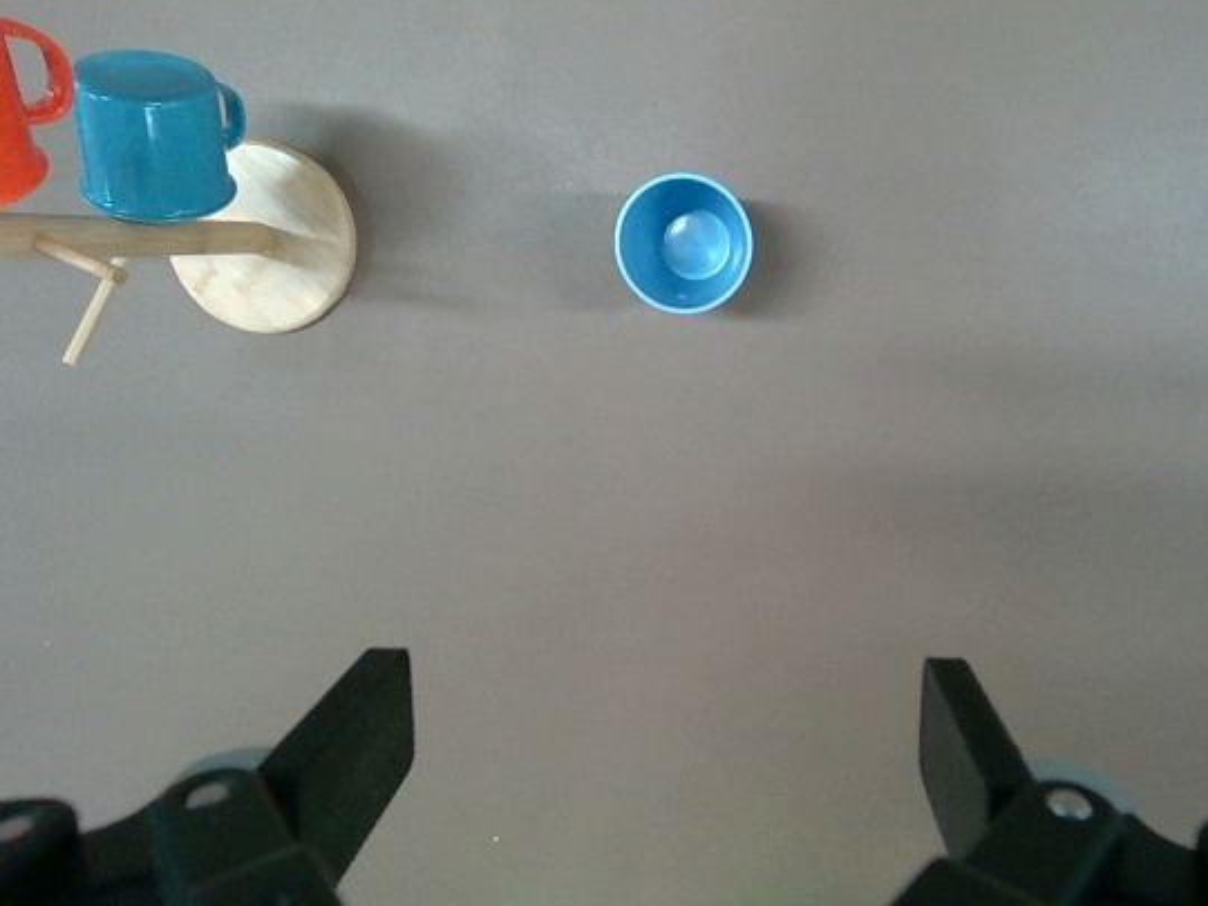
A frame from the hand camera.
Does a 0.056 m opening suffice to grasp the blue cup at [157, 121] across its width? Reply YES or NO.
NO.
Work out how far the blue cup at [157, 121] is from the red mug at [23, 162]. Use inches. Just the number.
3.9
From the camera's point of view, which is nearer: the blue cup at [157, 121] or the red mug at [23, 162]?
red mug
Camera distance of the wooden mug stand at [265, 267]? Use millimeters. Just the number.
595
